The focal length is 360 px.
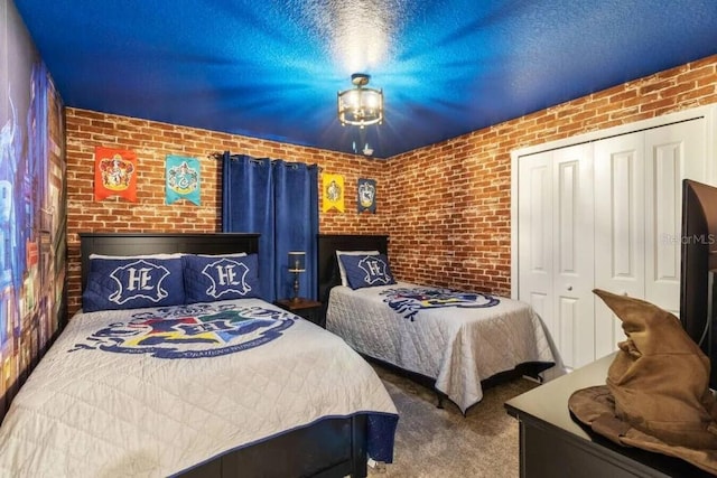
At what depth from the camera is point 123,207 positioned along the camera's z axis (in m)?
3.06

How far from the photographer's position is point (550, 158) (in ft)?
9.51

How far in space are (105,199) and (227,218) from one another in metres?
0.98

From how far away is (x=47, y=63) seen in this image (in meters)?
2.12

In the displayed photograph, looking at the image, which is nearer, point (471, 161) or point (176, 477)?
point (176, 477)

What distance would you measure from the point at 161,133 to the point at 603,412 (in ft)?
11.8

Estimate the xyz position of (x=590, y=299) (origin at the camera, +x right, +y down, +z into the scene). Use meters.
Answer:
(1.74, 0.45, 2.67)

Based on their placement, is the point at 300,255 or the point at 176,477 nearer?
the point at 176,477

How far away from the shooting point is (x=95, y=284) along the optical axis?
7.92ft

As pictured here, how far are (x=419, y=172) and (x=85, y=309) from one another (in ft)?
10.9

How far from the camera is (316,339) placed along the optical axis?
1.78 metres

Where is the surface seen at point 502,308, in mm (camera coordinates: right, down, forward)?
(1094, 528, 2707)

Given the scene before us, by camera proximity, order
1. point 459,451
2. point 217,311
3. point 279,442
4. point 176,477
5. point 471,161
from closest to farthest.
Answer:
point 176,477 → point 279,442 → point 459,451 → point 217,311 → point 471,161

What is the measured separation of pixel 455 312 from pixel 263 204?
2182mm

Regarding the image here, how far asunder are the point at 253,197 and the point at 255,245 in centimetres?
51

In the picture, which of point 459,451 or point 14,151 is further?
point 459,451

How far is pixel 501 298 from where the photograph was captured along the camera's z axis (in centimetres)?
305

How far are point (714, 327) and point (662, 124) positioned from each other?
205 cm

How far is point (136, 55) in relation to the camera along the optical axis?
2.04m

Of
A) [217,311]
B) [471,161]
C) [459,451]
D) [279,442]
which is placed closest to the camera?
[279,442]

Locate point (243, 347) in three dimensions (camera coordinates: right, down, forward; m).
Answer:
(-0.52, 0.50, 1.63)

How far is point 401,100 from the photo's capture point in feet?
8.97

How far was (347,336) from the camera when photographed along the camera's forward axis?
3473mm
